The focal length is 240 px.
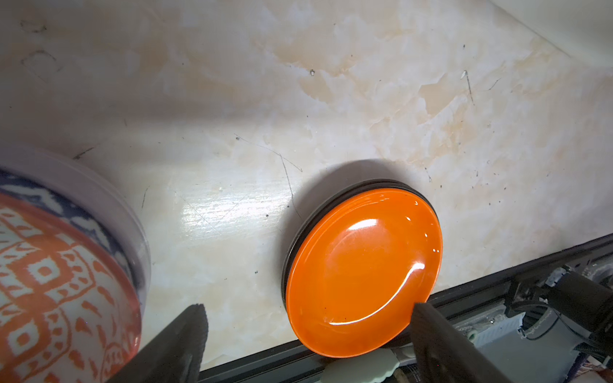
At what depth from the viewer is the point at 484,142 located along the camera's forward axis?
0.822 feet

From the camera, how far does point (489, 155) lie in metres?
0.260

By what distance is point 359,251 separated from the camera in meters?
0.221

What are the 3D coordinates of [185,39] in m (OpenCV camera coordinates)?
(-0.068, -0.080, 0.134)

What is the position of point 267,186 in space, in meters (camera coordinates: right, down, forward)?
(-0.029, -0.004, 0.181)

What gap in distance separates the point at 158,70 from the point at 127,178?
0.063m

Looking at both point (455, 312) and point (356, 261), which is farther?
point (455, 312)

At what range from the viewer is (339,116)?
18.3 cm

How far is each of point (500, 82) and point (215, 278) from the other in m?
0.306

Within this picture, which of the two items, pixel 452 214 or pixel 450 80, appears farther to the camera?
pixel 452 214

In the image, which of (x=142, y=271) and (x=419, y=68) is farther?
(x=419, y=68)

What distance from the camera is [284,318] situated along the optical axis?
0.233 meters

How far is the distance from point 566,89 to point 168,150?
0.406 m

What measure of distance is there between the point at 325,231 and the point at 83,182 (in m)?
0.143

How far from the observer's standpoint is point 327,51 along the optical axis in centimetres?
16.3

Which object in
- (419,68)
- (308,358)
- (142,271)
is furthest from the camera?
(308,358)

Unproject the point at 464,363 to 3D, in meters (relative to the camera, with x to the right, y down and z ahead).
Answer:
(0.042, 0.043, 0.067)

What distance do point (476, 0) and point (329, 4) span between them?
0.132 metres

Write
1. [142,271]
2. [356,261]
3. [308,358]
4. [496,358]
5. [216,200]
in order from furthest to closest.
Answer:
[496,358] > [308,358] > [356,261] > [216,200] > [142,271]

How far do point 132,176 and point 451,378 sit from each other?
17.6cm

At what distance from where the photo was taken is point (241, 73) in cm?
14.9

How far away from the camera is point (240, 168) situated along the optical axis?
170mm

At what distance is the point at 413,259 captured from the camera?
9.44 inches
